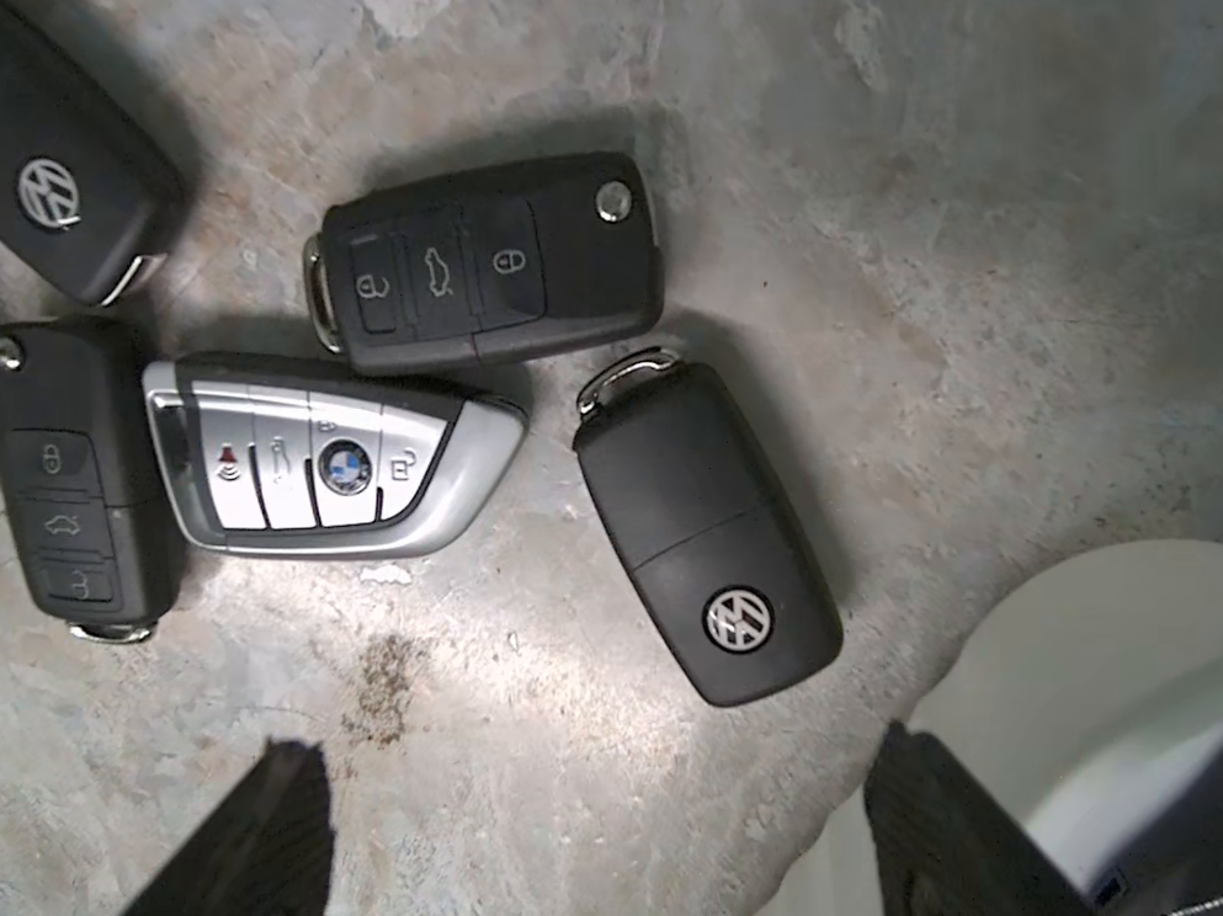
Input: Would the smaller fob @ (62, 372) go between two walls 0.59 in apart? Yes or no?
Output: No
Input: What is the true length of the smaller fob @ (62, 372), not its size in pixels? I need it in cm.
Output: 6.6 cm
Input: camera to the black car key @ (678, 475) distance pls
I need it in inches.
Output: 6.3 in
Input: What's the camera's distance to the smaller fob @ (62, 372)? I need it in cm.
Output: 17.1 cm
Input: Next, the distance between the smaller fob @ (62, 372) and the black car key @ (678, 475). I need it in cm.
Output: 12.7 cm
